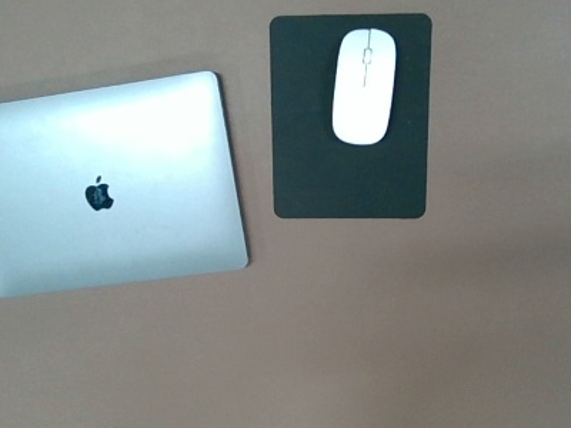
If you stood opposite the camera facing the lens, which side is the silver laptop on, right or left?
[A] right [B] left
A
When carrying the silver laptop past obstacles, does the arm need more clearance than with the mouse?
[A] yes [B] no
A
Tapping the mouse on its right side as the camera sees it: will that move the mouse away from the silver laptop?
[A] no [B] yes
A
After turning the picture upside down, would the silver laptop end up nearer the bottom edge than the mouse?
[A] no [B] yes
A
